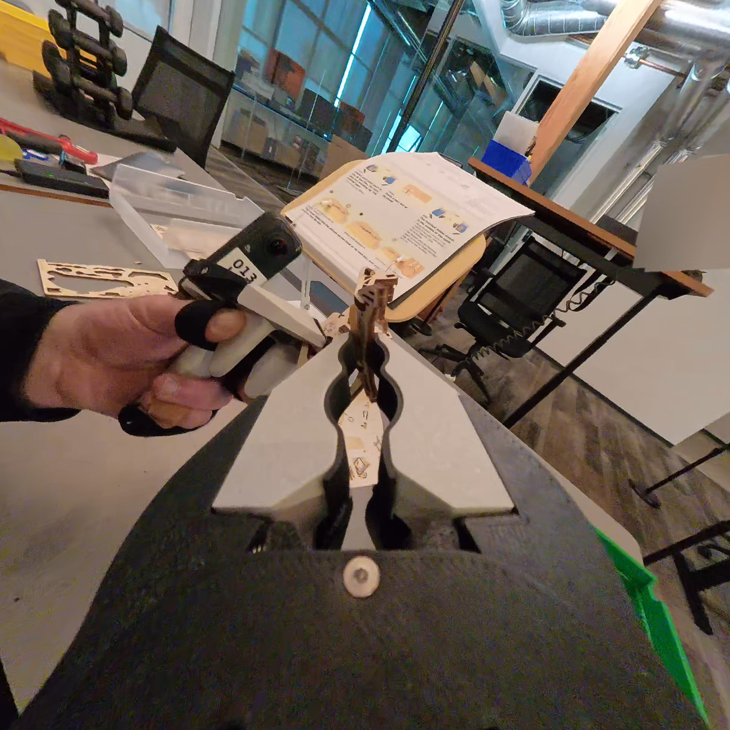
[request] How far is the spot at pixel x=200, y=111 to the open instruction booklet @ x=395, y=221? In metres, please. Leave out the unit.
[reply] 1.50
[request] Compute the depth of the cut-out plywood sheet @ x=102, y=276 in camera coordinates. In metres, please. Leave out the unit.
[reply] 0.47
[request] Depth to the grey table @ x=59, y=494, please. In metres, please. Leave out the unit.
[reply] 0.26
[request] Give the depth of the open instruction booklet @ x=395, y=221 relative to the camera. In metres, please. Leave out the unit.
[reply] 0.54
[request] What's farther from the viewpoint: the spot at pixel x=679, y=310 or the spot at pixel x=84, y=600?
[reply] spot at pixel x=679, y=310
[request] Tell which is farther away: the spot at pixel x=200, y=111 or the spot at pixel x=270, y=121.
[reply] spot at pixel x=270, y=121
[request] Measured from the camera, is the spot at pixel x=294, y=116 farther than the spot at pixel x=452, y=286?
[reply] Yes
